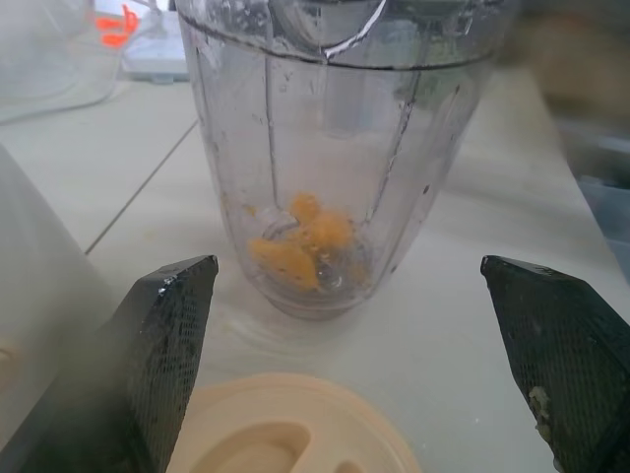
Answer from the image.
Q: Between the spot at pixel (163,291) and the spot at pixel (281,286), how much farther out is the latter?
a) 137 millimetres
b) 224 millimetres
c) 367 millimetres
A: a
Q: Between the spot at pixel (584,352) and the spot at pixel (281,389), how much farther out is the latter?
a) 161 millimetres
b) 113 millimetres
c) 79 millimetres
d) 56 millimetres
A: b
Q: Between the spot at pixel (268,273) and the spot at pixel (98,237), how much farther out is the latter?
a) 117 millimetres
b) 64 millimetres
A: b
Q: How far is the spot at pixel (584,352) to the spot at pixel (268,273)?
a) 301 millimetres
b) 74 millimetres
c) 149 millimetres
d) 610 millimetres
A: c
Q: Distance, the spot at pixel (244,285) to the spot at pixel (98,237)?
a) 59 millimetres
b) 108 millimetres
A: b
